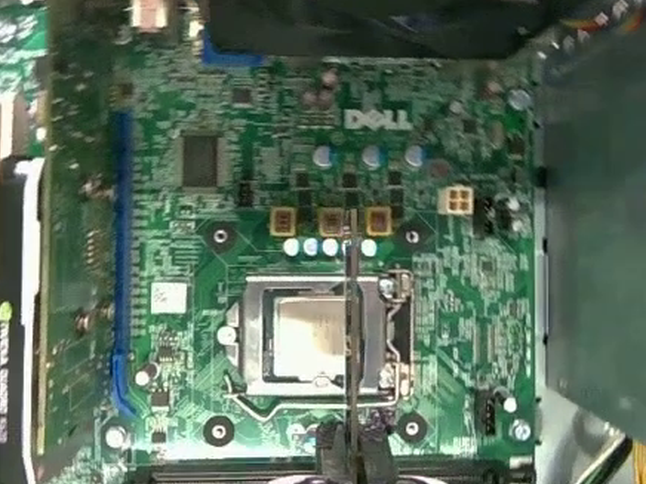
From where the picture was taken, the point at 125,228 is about 0.215 m away.
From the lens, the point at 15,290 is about 0.154 m away.
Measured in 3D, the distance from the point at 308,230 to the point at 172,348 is 0.069 m.
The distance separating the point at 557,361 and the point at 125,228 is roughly 0.177 m.
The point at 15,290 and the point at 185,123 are 0.098 m apart.
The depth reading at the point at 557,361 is 0.239 m.
